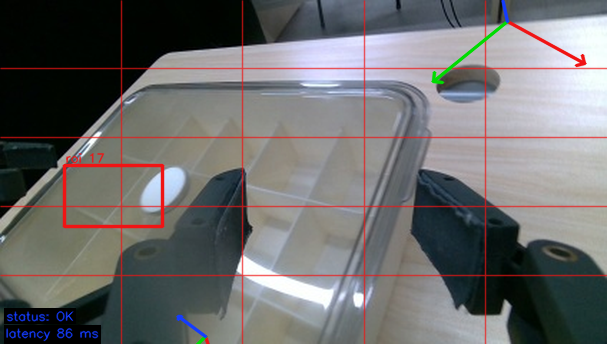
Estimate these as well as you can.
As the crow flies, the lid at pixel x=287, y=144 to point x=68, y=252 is 20 cm.
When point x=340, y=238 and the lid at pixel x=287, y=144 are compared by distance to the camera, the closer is point x=340, y=238.
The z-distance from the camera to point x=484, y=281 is 7 cm.
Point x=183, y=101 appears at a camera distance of 29 cm.
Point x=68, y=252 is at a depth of 26 cm.
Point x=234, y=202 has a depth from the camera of 8 cm.
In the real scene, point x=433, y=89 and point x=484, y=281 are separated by 25 cm, point to point.
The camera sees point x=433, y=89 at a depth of 28 cm.
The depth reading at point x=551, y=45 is 26 cm.
